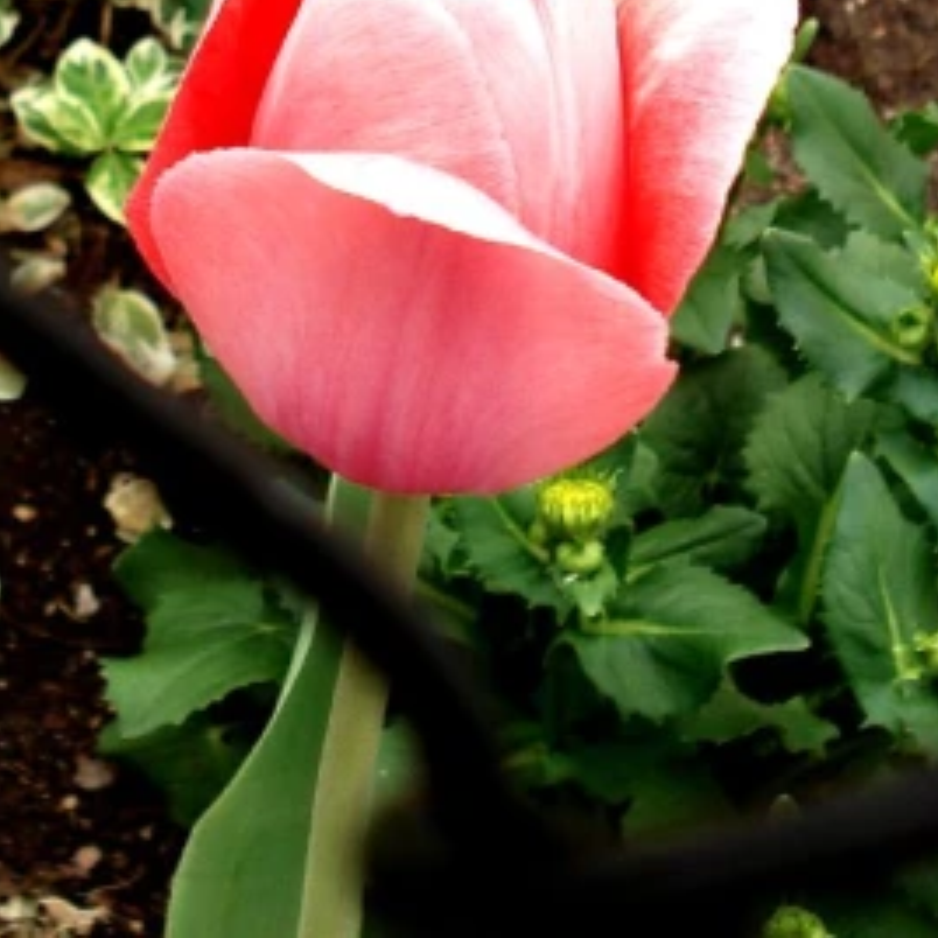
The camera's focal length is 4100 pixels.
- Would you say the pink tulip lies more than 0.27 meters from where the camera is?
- yep
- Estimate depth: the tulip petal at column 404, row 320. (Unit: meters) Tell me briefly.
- It's about 0.418 meters away.
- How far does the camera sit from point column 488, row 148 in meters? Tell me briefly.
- Point column 488, row 148 sits about 0.421 meters away.
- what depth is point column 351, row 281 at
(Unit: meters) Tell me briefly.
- Around 0.417 meters.
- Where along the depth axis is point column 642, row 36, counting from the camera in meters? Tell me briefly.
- I'd say 0.445 meters.
